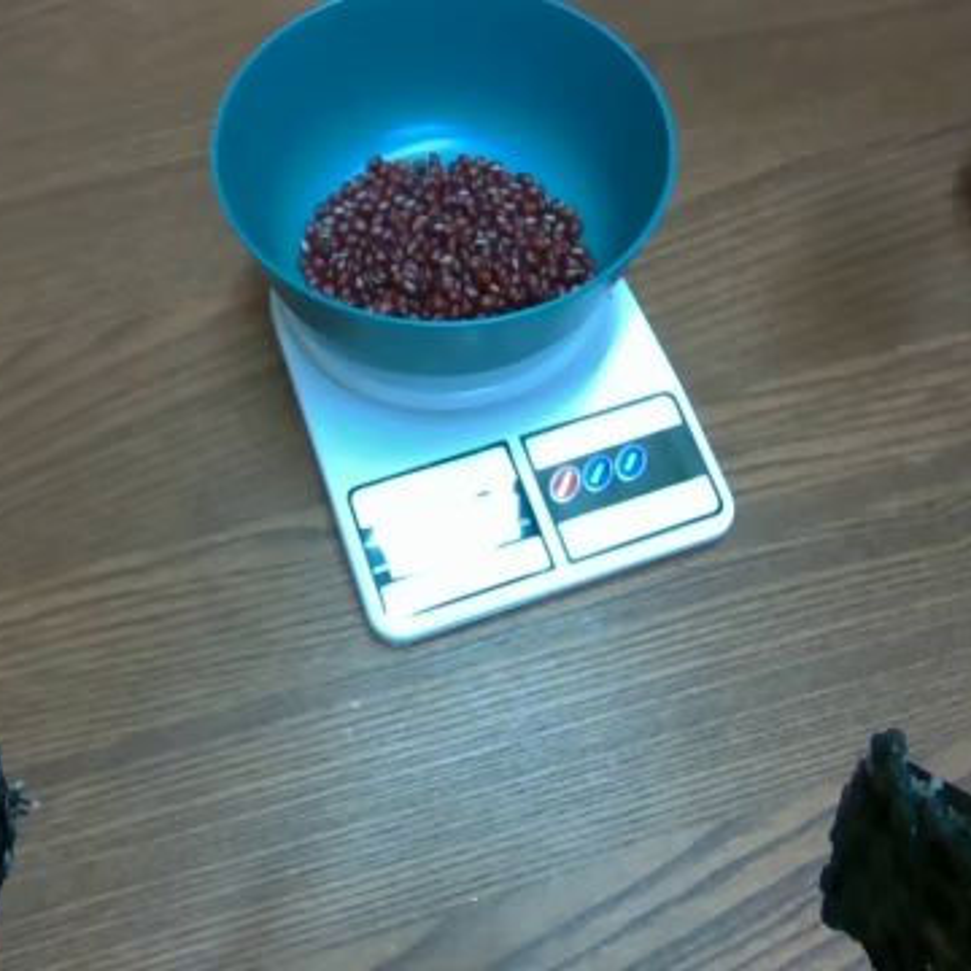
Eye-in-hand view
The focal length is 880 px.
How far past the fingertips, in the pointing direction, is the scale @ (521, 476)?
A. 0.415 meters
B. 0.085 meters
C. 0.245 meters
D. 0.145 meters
C
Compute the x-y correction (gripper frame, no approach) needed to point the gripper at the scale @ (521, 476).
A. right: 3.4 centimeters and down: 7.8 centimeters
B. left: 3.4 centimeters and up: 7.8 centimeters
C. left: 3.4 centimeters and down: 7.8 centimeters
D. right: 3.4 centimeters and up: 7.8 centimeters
A
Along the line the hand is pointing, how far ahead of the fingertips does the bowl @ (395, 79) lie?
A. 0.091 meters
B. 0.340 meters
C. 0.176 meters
B
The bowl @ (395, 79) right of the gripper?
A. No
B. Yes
A
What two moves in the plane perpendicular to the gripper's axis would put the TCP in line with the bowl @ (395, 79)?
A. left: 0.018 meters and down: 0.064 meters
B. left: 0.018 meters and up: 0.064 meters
B
